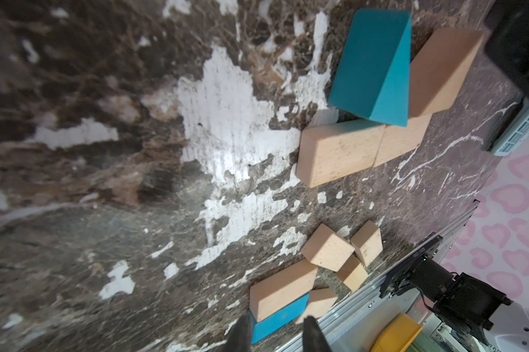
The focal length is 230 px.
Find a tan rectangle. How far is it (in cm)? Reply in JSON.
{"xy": [276, 291], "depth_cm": 17.7}
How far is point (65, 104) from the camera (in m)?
0.069
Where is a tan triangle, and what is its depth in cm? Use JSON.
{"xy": [440, 64], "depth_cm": 14.2}
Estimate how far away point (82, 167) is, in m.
0.080
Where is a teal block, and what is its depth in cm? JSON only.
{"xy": [370, 89], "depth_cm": 10.9}
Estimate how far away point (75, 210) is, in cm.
8.5
